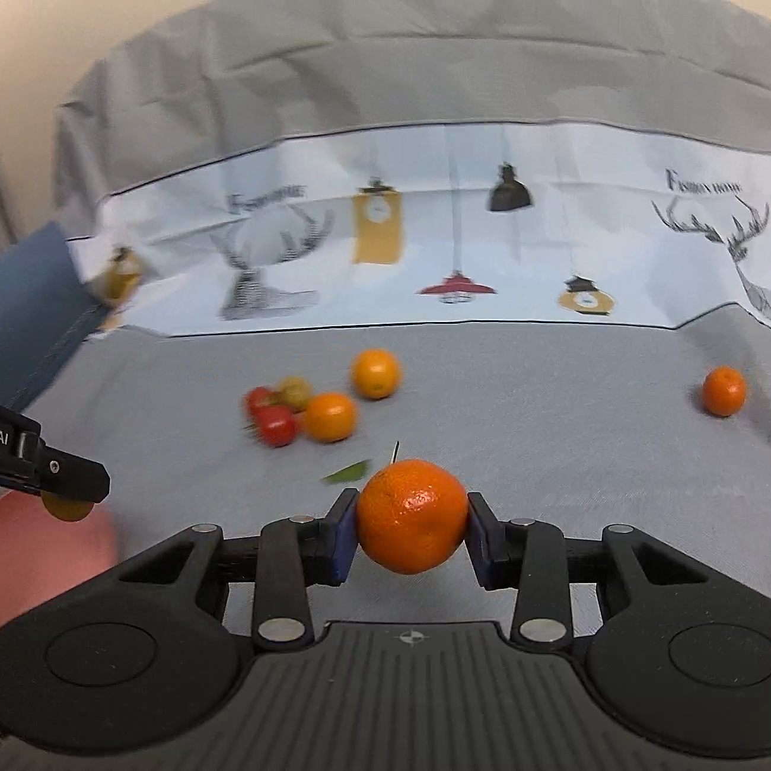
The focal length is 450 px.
The real-world width of the tangerine at <412, 507> is close to 3.2 centimetres.
The camera is separated from the tangerine at <412, 507> by 12.1 centimetres.
